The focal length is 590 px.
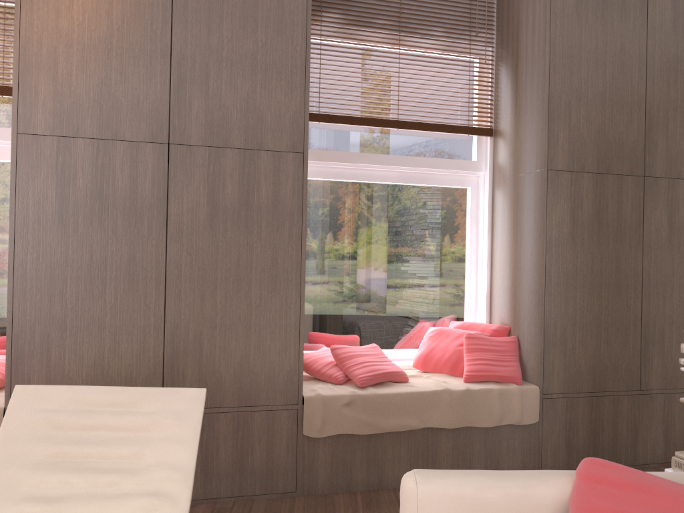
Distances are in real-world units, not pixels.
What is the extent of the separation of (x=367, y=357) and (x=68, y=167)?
1.91m

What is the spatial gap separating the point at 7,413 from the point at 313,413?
147 cm

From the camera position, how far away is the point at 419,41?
396 cm

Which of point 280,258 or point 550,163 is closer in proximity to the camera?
point 280,258

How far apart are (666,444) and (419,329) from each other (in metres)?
1.68

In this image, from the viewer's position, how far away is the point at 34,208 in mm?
2780

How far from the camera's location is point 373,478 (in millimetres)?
3206

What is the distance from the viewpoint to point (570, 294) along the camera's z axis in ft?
11.5

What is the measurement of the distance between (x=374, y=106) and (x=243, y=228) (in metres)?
1.34

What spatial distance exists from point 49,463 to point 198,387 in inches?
38.3

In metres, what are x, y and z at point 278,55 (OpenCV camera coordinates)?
(-0.33, -1.04, 3.07)

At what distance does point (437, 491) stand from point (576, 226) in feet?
8.48

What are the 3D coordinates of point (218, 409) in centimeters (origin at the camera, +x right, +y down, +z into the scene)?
(-62, 77, 300)

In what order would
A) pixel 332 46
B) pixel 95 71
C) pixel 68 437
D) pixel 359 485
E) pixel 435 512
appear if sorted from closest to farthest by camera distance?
1. pixel 435 512
2. pixel 68 437
3. pixel 95 71
4. pixel 359 485
5. pixel 332 46

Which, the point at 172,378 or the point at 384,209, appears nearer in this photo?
the point at 172,378

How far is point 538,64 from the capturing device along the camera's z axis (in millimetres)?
3547

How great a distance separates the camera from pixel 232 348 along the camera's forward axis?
3.01 m

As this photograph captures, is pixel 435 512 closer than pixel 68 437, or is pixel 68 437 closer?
pixel 435 512

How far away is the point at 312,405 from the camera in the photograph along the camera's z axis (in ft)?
10.2

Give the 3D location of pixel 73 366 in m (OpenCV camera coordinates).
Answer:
(-1.28, 0.52, 2.82)

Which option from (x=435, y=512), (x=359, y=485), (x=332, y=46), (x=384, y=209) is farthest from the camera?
(x=384, y=209)

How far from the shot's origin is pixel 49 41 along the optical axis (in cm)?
280

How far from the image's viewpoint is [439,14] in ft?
13.0
